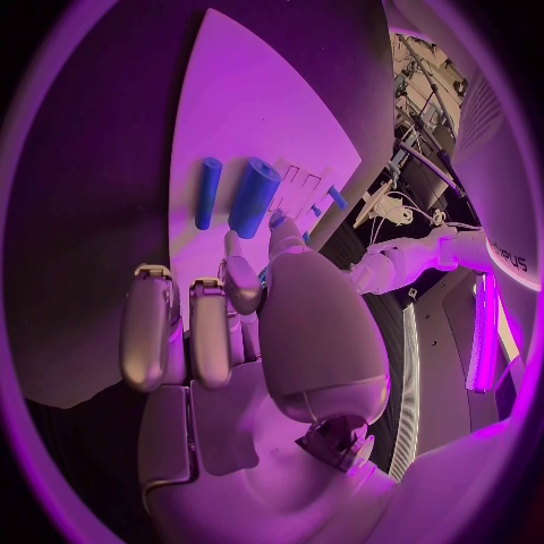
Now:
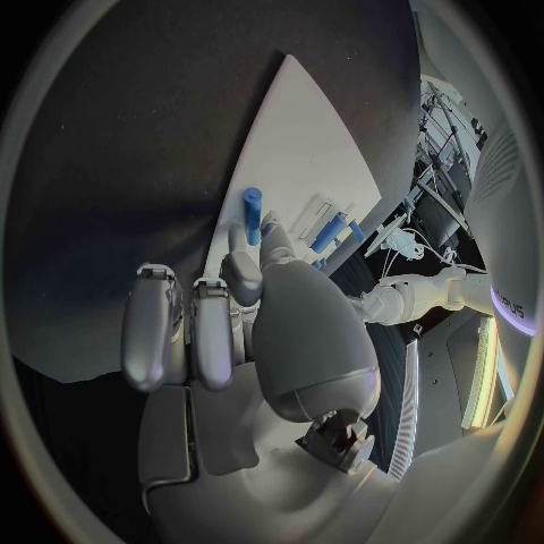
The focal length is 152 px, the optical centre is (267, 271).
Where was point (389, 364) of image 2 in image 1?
[387, 331]
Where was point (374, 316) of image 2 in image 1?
[364, 287]
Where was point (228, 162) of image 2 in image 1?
[164, 138]
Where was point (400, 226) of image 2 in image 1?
[387, 192]
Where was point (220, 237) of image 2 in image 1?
[175, 220]
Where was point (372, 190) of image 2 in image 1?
[348, 152]
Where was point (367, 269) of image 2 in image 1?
[358, 240]
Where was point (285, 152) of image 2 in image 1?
[228, 113]
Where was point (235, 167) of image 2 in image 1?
[173, 141]
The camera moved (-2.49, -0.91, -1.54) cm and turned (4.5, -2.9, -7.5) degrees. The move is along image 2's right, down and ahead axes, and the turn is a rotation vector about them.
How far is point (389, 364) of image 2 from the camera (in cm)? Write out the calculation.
Same point in image 1: (387, 331)
Lens distortion: too large to triangulate
Estimated depth: about 145.8 cm
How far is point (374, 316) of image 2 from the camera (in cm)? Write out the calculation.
Same point in image 1: (364, 287)
Lens distortion: too large to triangulate
Estimated depth: about 33.7 cm
